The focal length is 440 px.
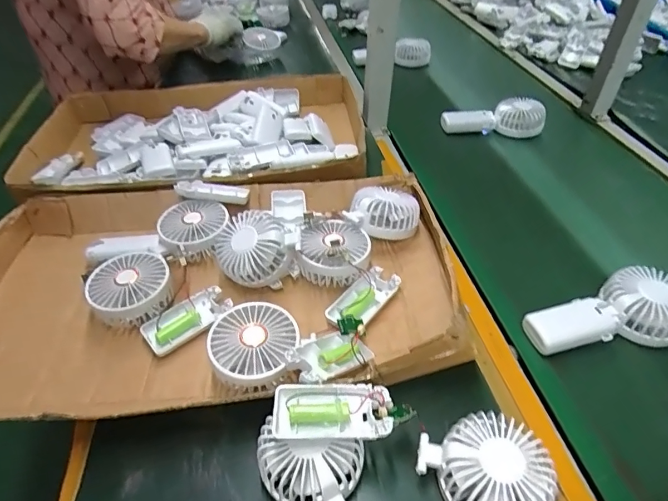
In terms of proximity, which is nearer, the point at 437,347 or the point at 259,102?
the point at 437,347

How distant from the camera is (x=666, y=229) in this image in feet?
2.102

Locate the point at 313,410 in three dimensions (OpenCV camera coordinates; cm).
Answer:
(-1.6, 12.9, 35.6)

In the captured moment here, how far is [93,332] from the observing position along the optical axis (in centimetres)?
48.8

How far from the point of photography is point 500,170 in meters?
0.744

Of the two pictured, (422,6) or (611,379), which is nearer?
(611,379)

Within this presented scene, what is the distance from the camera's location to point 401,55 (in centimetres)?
106.3

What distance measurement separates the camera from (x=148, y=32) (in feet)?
2.467

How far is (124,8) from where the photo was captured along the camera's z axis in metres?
0.739

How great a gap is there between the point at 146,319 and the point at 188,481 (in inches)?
7.29

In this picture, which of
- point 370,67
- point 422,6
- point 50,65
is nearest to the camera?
point 370,67

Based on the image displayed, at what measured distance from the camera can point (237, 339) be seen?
16.54 inches

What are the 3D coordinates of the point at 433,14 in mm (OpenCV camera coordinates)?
(296, -700, 1311)

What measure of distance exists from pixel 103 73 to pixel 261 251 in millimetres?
686

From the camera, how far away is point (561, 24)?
1186mm

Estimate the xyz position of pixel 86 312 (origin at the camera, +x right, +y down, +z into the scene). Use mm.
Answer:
(-290, 73, 518)

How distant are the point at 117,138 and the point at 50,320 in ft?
1.217

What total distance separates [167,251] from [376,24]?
1.548 feet

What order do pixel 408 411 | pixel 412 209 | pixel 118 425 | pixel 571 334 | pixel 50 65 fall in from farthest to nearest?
pixel 50 65, pixel 412 209, pixel 571 334, pixel 118 425, pixel 408 411

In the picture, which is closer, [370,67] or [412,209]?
[412,209]

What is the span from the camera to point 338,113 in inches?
34.81

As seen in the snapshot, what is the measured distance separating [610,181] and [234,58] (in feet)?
2.798

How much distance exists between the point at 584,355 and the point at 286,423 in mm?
325
